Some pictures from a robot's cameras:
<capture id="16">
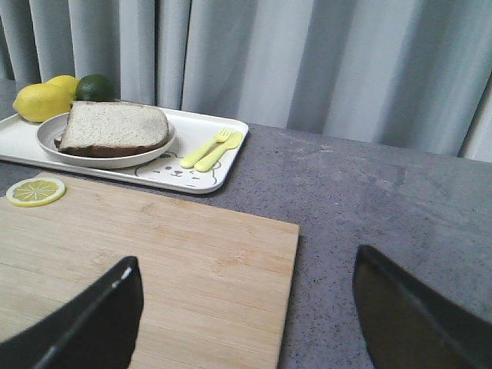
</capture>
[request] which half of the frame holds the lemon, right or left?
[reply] left
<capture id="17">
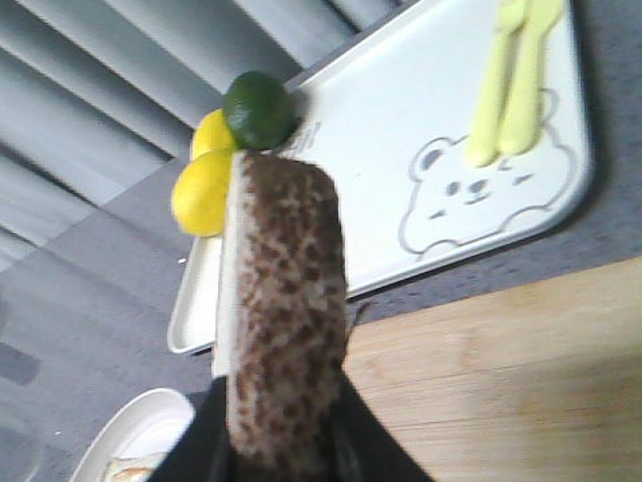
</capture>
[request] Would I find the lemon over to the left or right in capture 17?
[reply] left
